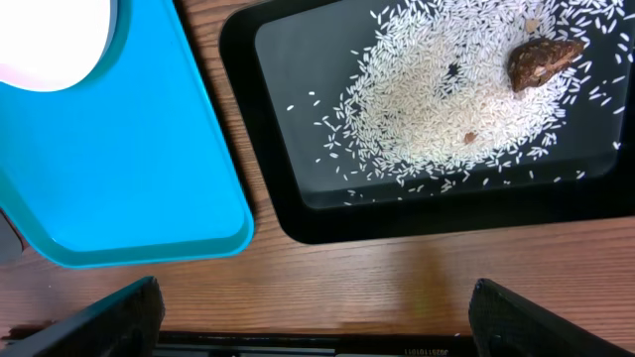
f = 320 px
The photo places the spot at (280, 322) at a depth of 0.392 m.
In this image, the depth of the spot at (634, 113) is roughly 0.221 m.
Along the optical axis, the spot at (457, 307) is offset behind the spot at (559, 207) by 0.087 m.
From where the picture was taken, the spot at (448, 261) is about 0.306 m away.
